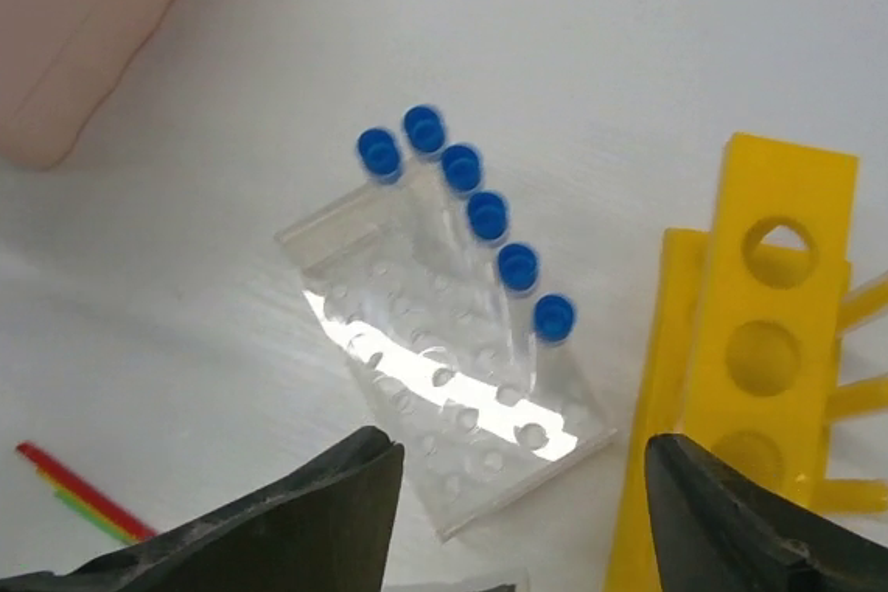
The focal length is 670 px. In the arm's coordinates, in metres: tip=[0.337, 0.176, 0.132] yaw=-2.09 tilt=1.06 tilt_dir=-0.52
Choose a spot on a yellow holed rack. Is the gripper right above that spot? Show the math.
Yellow holed rack: at (758, 309)
Where the gripper would land: (525, 465)
Gap right in the picture ≈ 0.067 m
Gap up in the picture ≈ 0.040 m
Picture right, in the arm's axes = (cos(yaw), sin(yaw)) = (cos(-2.09), sin(-2.09)) = (-0.496, -0.868)
Picture up, in the arm's axes = (-sin(yaw), cos(yaw)) = (0.868, -0.496)
Move = gap right × picture right + gap up × picture up = 0.067 × (-0.496, -0.868) + 0.040 × (0.868, -0.496) = (0.001, -0.078) m
Target = tip + move = (0.337, 0.176) + (0.001, -0.078) = (0.338, 0.098) m
Length of the move = √(0.001² + (-0.078)²) = 0.078 m
Lined up (within 0.02 m)? 0.078 ≥ 0.02, so no
